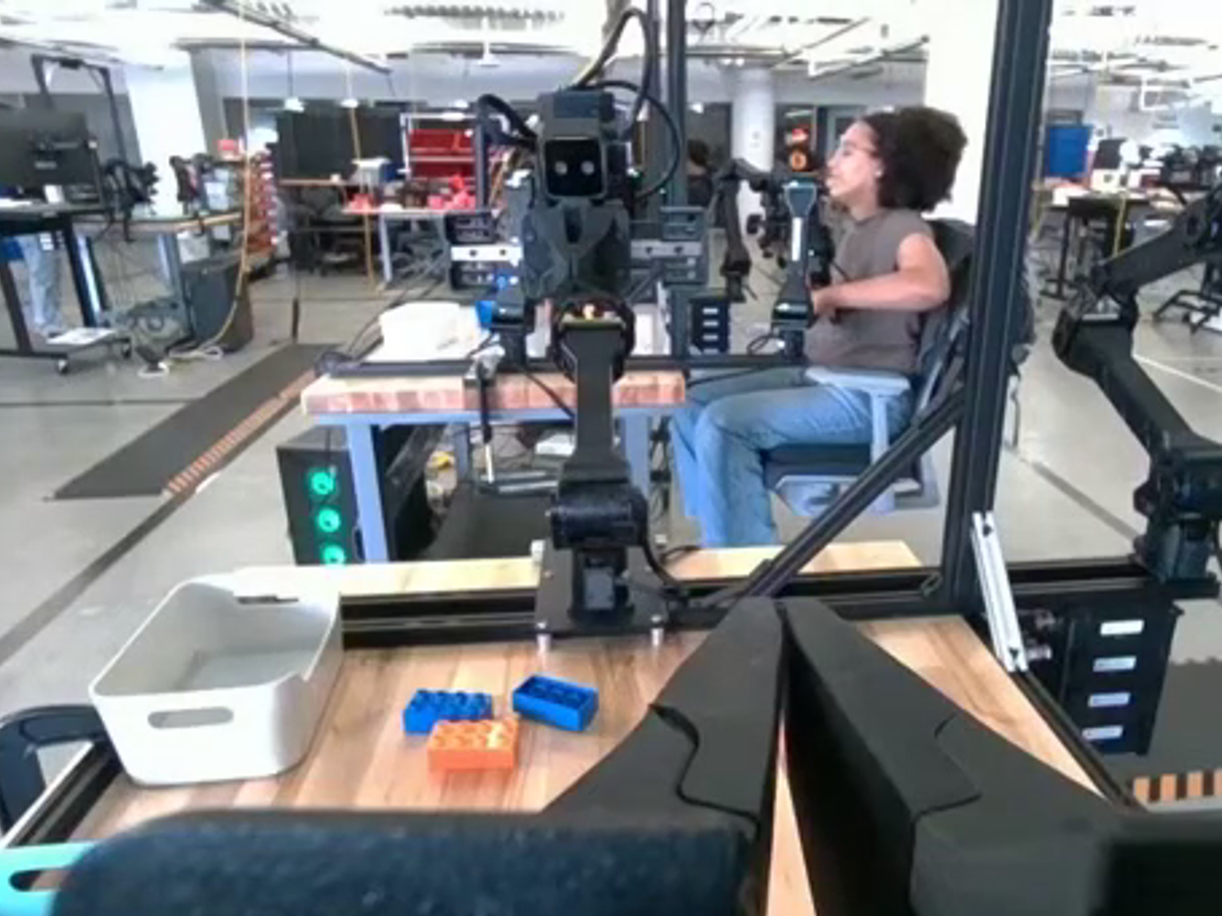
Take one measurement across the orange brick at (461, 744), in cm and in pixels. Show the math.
Real span ≈ 6.6 cm
Endpoints: (428, 744), (517, 744)
Span in pixels = 517 − 428 = 89 px
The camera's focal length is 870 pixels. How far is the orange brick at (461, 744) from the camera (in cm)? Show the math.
Distance = focal length × real span / span in pixels = 870 × 6.6 / 89 = 64.5 cm
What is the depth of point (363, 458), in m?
1.819
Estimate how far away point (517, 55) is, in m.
4.637
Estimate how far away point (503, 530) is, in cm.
213.8
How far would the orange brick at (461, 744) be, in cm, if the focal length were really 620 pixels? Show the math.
Distance = focal length × real span / span in pixels = 620 × 6.6 / 89 = 46.0 cm
